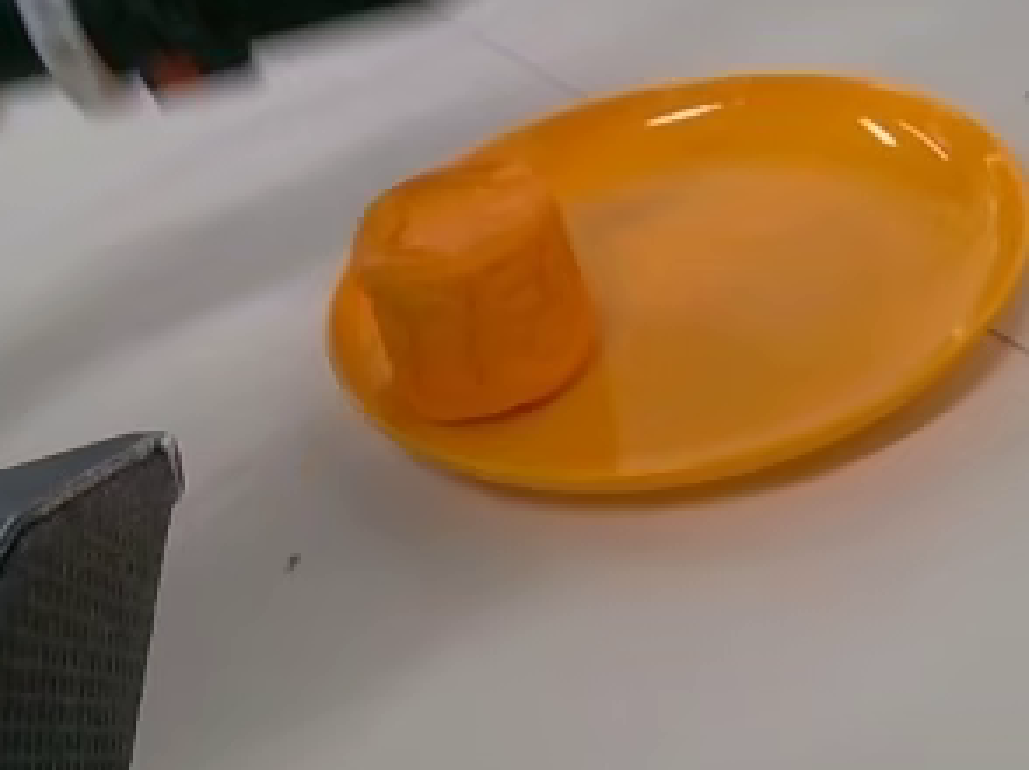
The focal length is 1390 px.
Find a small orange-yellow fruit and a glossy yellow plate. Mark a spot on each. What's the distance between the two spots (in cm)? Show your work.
Small orange-yellow fruit: at (477, 292), depth ≈ 34.6 cm
Glossy yellow plate: at (862, 274), depth ≈ 37.9 cm
Offset in the image plane ≈ 10.6 cm
Depth offset = 37.9 - 34.6 = 3.3 cm
Total distance = √(offset in the image plane² + depth offset²) = √(10.6² + 3.3²) = 11.1 cm
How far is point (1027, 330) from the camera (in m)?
0.348
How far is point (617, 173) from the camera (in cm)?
45.9
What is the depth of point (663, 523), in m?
0.326
